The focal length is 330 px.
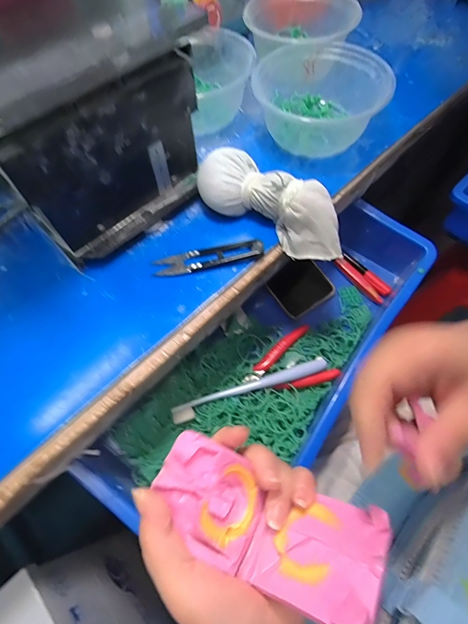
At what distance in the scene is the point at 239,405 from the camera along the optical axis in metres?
0.364

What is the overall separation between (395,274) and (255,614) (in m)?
0.408

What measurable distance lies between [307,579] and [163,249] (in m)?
0.265

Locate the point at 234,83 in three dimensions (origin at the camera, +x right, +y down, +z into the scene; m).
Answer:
(0.001, -0.269, 0.383)

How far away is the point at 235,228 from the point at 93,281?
0.143 metres

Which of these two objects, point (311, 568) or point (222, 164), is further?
point (222, 164)

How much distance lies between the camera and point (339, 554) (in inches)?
6.66

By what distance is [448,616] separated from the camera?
0.550 feet

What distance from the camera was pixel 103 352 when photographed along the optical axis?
26.9 cm

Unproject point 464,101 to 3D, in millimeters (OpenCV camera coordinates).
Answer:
(356, -325, 503)

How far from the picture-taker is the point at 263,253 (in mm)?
306

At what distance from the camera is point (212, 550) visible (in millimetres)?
184

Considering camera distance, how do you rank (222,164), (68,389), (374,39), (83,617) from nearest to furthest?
(68,389) < (222,164) < (83,617) < (374,39)

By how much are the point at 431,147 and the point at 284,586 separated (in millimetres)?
749

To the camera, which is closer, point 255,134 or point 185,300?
point 185,300

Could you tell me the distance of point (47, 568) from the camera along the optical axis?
360mm

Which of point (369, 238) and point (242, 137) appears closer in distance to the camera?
point (242, 137)

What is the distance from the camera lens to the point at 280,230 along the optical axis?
0.306 m

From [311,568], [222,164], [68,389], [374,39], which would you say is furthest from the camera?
[374,39]

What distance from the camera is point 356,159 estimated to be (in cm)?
35.3

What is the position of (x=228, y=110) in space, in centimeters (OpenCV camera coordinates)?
(-0.6, -23.9, 38.6)

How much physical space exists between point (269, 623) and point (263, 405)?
205mm

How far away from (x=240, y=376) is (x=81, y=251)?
22.0 cm
